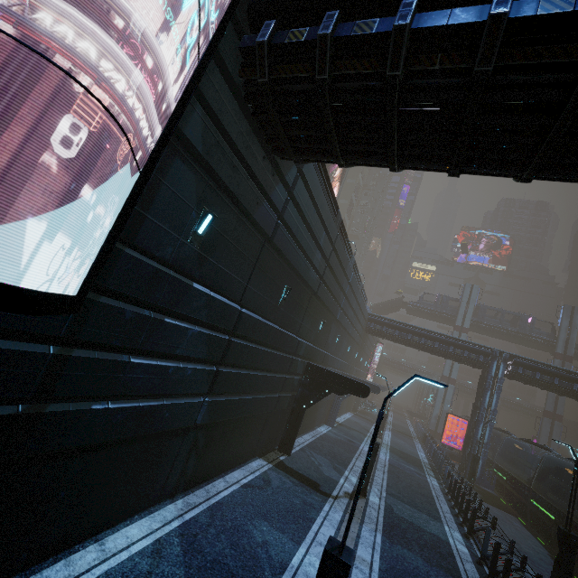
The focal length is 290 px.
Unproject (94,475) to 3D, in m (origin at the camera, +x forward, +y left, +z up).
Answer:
(5.93, 3.99, -3.82)

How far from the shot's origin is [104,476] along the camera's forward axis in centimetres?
615

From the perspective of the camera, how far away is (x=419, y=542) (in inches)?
453

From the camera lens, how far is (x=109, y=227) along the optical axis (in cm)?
430

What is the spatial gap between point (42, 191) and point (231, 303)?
199 inches

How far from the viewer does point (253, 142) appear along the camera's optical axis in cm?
737

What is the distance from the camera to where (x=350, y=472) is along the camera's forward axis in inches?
647

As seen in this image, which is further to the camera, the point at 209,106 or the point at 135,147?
the point at 209,106

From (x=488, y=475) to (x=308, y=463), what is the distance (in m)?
24.2

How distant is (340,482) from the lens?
14.5 metres

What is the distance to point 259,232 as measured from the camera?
8.99 meters

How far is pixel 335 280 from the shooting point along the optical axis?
17.9 metres

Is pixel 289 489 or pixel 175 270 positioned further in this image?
pixel 289 489

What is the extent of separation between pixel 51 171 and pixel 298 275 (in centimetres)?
913

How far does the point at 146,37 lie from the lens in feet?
14.7

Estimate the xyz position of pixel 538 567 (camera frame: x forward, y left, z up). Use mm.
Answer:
(13359, -11543, -12879)

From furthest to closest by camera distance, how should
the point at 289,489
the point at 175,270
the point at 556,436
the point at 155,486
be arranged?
1. the point at 556,436
2. the point at 289,489
3. the point at 155,486
4. the point at 175,270

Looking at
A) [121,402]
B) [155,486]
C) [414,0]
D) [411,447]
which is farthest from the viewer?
[411,447]

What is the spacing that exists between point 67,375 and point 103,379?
2.25 ft

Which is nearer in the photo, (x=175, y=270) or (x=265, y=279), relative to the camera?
(x=175, y=270)

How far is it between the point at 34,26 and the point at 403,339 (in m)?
33.0

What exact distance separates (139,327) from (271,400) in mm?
8702

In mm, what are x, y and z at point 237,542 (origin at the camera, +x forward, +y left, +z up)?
(7797, 1377, -6834)
